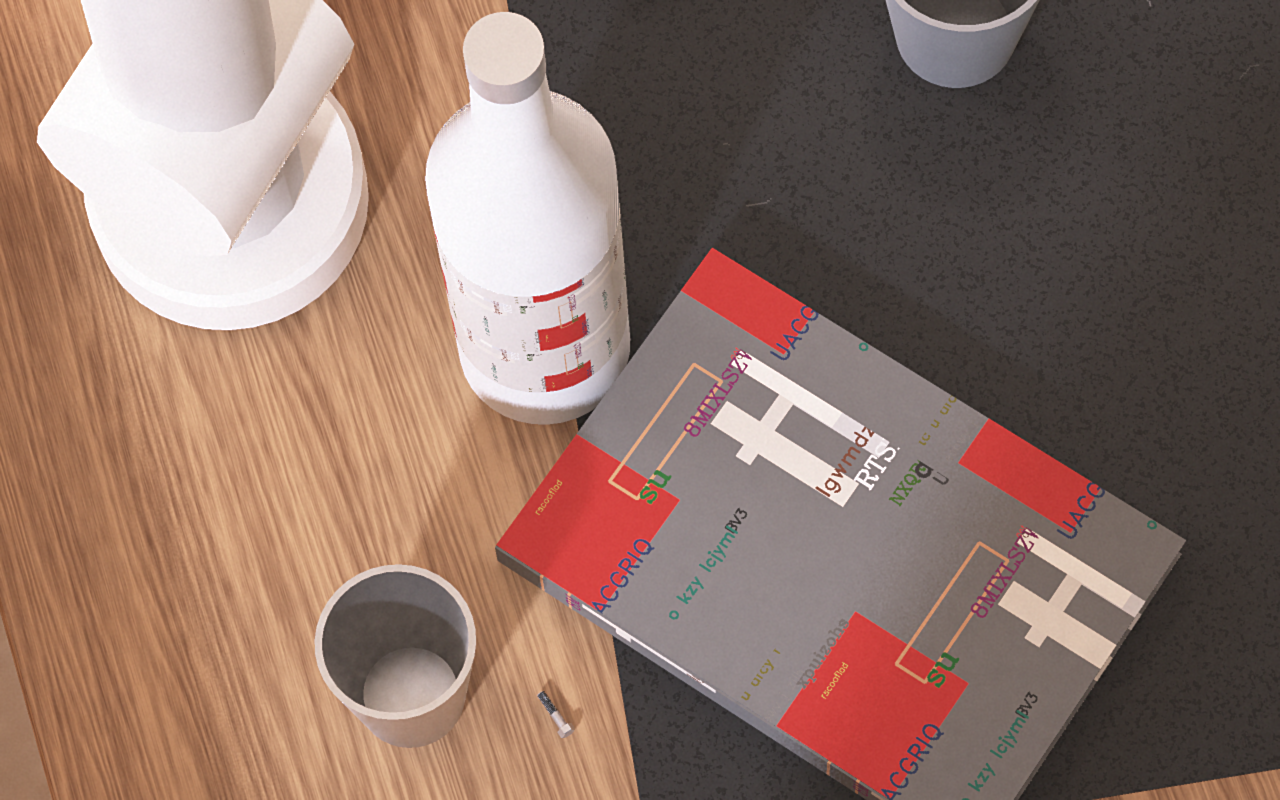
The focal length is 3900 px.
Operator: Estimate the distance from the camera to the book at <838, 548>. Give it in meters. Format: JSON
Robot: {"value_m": 1.67}
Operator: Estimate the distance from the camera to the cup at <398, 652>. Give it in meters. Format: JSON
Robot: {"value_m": 1.67}
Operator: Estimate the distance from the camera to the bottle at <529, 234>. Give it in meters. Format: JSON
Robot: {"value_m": 1.53}
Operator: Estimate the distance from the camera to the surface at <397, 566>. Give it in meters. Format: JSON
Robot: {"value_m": 1.61}
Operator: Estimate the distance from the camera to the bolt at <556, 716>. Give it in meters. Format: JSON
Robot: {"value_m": 1.66}
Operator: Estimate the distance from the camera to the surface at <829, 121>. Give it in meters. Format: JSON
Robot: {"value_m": 1.76}
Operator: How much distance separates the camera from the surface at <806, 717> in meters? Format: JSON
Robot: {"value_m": 1.64}
